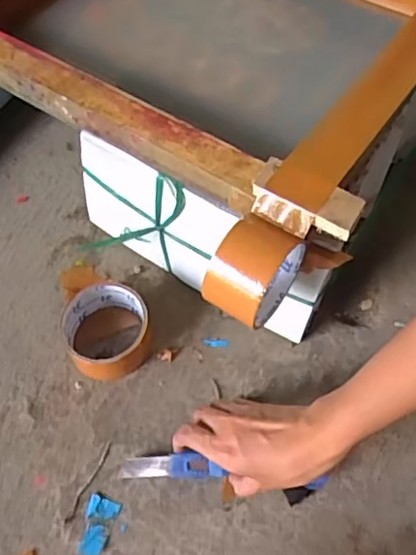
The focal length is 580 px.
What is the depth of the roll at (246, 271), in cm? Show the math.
Opposite edges: (278, 227), (228, 316)
Actual size: about 8.3 cm
Size in pixels = sqrt((278 - 228)^2 + (316 - 227)^2) = 102 px
Depth = focal length * actual size / size in pixels = 580 * 8.3 / 102 = 47.2 cm
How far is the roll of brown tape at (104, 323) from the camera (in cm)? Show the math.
Opposite edges: (106, 281), (106, 382)
Actual size: about 10.0 cm
Size in pixels = 382 - 281 = 101 px
Depth = focal length * actual size / size in pixels = 580 * 10.0 / 101 = 57.4 cm
